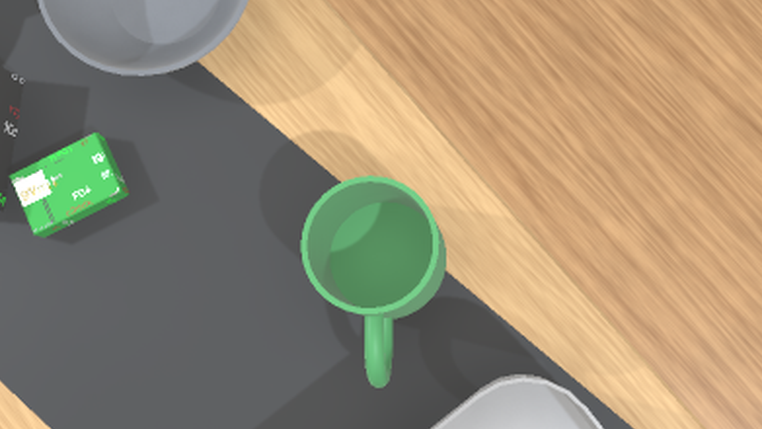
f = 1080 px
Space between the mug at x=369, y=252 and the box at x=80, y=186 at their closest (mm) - 121 mm
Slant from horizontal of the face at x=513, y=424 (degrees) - 0 degrees
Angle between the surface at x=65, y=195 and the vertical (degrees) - 90 degrees
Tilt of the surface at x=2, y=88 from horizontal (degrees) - 89 degrees
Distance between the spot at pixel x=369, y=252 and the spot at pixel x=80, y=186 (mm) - 170 mm
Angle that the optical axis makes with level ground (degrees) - 80 degrees
